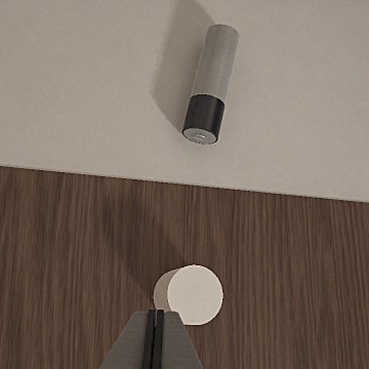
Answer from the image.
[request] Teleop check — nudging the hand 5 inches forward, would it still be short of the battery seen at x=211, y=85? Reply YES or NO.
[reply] YES
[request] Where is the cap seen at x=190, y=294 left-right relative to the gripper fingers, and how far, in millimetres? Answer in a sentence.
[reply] The side-to-side move that centers the gripper on the cap seen at x=190, y=294 is 11 millimetres right.
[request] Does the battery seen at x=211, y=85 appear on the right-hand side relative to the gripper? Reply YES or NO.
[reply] YES
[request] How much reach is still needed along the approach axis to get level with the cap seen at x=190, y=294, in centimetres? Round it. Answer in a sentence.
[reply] The cap seen at x=190, y=294 lies ahead of the gripper tips, along the gripper axis, by 9 centimetres.
